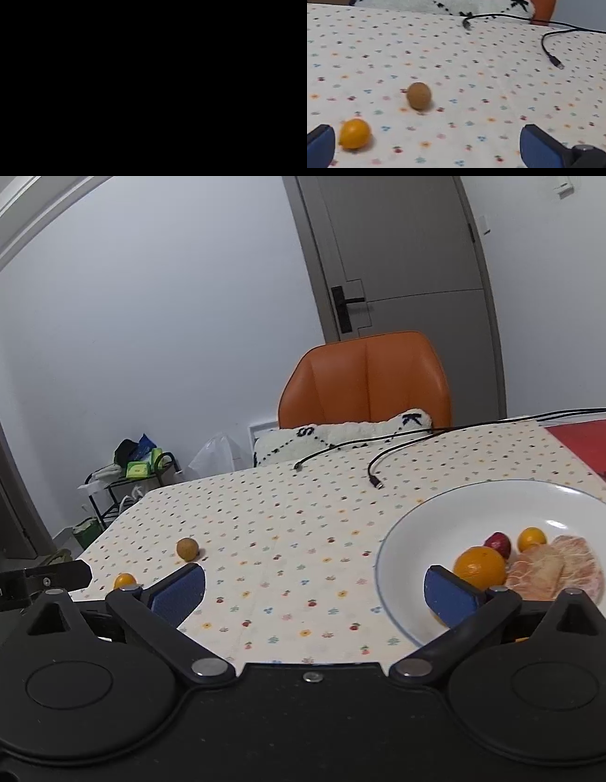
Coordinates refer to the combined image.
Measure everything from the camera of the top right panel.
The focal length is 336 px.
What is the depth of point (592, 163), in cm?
8.6
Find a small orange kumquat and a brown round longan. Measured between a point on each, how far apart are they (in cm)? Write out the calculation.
Small orange kumquat: at (355, 133), depth ≈ 25.9 cm
Brown round longan: at (419, 95), depth ≈ 32.2 cm
Gap in the image plane ≈ 5.5 cm
Depth gap = 32.2 - 25.9 = 6.3 cm
Distance = √(gap in the image plane² + depth gap²) = √(5.5² + 6.3²) = 8.4 cm
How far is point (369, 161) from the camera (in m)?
0.26
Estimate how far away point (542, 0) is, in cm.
84.0
